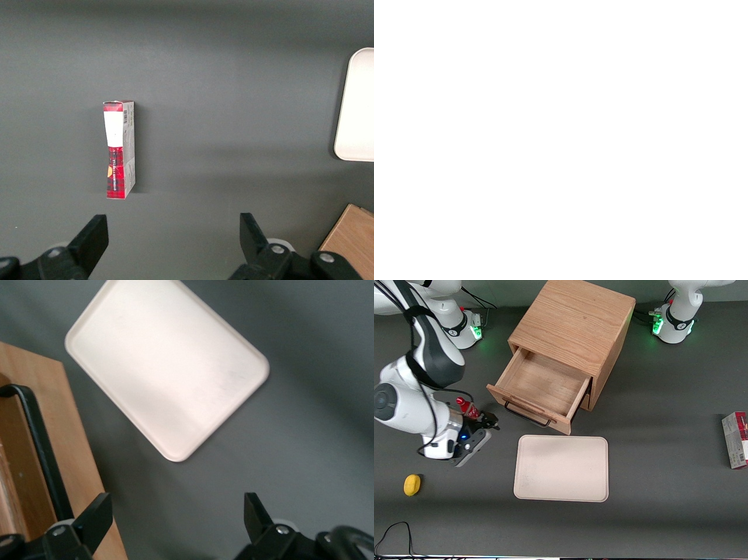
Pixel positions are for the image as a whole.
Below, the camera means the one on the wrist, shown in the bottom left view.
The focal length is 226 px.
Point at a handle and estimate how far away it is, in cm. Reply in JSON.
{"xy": [41, 450], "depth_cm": 23.1}
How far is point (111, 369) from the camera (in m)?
0.500
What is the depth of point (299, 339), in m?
0.410
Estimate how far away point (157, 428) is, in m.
0.477
